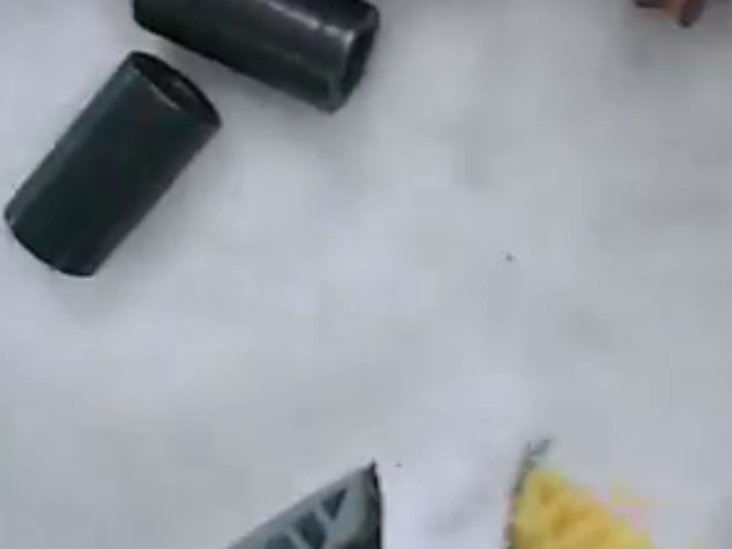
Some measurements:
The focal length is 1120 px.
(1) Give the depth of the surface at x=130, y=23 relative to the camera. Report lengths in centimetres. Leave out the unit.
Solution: 19.0
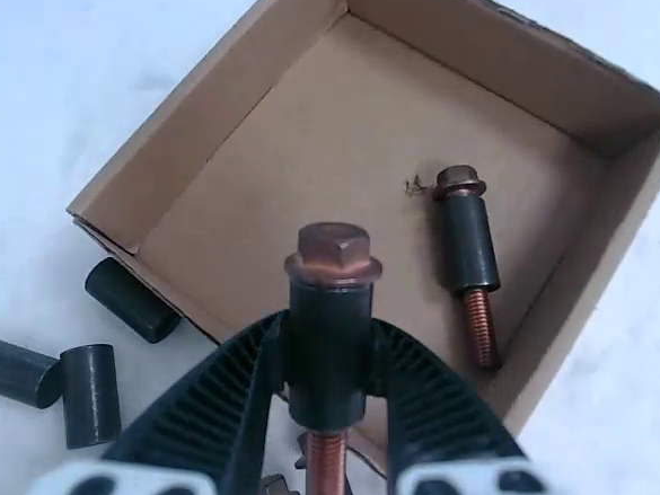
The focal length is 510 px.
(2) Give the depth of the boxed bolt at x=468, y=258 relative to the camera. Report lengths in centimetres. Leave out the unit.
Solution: 19.0
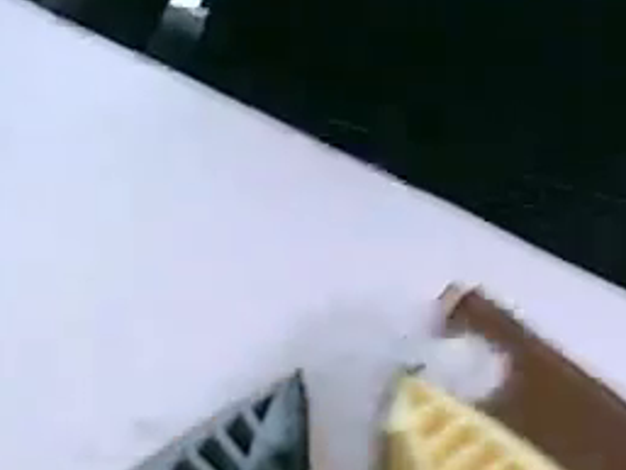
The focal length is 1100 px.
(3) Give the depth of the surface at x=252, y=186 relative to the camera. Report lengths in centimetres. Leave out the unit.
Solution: 45.0
